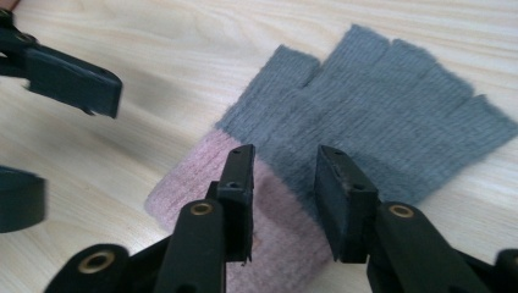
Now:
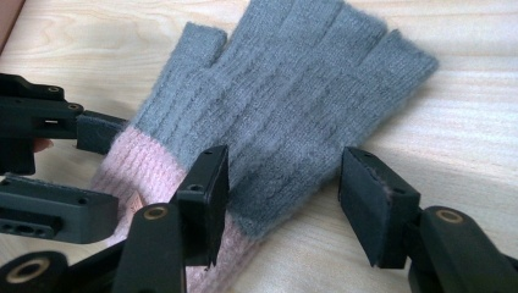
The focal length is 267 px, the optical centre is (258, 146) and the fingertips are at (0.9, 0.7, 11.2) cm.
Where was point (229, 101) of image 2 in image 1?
[323, 124]
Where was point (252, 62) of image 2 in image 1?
[345, 94]
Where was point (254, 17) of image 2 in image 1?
[347, 54]
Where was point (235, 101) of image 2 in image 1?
[329, 126]
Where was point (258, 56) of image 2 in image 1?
[351, 90]
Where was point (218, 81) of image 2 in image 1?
[313, 103]
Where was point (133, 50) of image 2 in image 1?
[192, 45]
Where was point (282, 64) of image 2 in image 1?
[375, 102]
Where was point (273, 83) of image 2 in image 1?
[365, 117]
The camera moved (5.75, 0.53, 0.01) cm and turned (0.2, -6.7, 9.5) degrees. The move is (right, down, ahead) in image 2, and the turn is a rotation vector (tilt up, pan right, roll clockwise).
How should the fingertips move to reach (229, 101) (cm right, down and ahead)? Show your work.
In image 1: (323, 124)
Lens distortion: small
Corrected for the turn = (323, 124) rotated by (-0.2, 6.7, -9.5) degrees = (352, 111)
Disparity in x = 352 − 229 = 123 px
Pixels from centre = 352 − 258 = 94 px
Depth = (focal length × move right − pixels from centre × move ahead) / disparity = (267 × 5.75 − 94 × 0.01) / 123 = (1535.25 − 0.94) / 123 = 1534.31 / 123 = 12.5 cm
Right of the camera = (x − centre x) × depth / focal length = (229 − 258) × 12.5 / 267 = -1.4 cm
Down from the camera = (y − centre y) × depth / focal length = (101 − 146) × 12.5 / 267 = -2.1 cm
Offset = (right, down, depth) − fingertips = (-1.4, -2.1, 12.5) − (0.9, 0.7, 11.2) = (-2.3, -2.8, 1.3) cm
Between the fingers? no
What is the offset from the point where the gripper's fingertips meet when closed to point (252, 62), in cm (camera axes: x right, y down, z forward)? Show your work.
In image 1: (345, 94)
Lens distortion: small
Corrected for the turn = (345, 94) rotated by (-0.2, 6.7, -9.5) degrees = (370, 76)
Disparity in x = 370 − 252 = 118 px
Pixels from centre = 370 − 258 = 112 px
Depth = (focal length × move right − pixels from centre × move ahead) / disparity = (267 × 5.75 − 112 × 0.01) / 118 = (1535.25 − 1.12) / 118 = 1534.13 / 118 = 13.0 cm
Right of the camera = (x − centre x) × depth / focal length = (252 − 258) × 13.0 / 267 = -0.3 cm
Down from the camera = (y − centre y) × depth / focal length = (62 − 146) × 13.0 / 267 = -4.1 cm
Offset = (right, down, depth) − fingertips = (-0.3, -4.1, 13.0) − (0.9, 0.7, 11.2) = (-1.2, -4.8, 1.8) cm
Between the fingers? no
